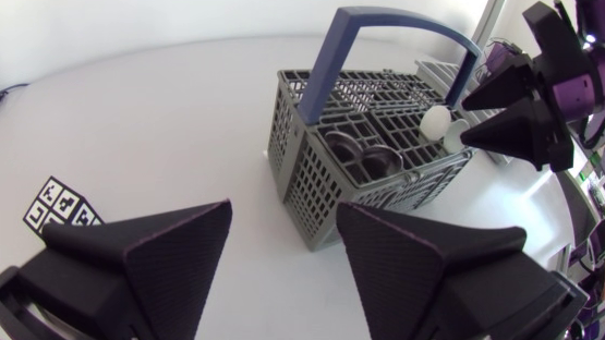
**Question:** Measure how far pixel x=121, y=52 and pixel x=232, y=105 are from each other.
A. 340 millimetres
B. 655 millimetres
**Answer:** A. 340 millimetres

**Question:** Which is nearer to us in this shot, pixel x=121, y=52 or pixel x=440, y=146?
A. pixel x=121, y=52
B. pixel x=440, y=146
**Answer:** B. pixel x=440, y=146

**Question:** Which is nearer to us in this shot, pixel x=317, y=295 or pixel x=134, y=83?
A. pixel x=134, y=83
B. pixel x=317, y=295
**Answer:** B. pixel x=317, y=295

**Question:** Find the distance between pixel x=134, y=83 and pixel x=172, y=129.
A. 158 millimetres
B. 26 millimetres
C. 48 millimetres
D. 87 millimetres
**Answer:** A. 158 millimetres

**Question:** Taking 400 millimetres as the threshold, is pixel x=335, y=256 beyond it from the camera?
A. Yes
B. No
**Answer:** B. No

**Question:** Distance of pixel x=172, y=129 from the lens?
A. 2340 millimetres
B. 1187 millimetres
C. 602 millimetres
D. 306 millimetres
**Answer:** D. 306 millimetres

**Question:** Please estimate how far pixel x=440, y=146 lies from pixel x=335, y=256.
A. 153 millimetres
B. 109 millimetres
**Answer:** A. 153 millimetres

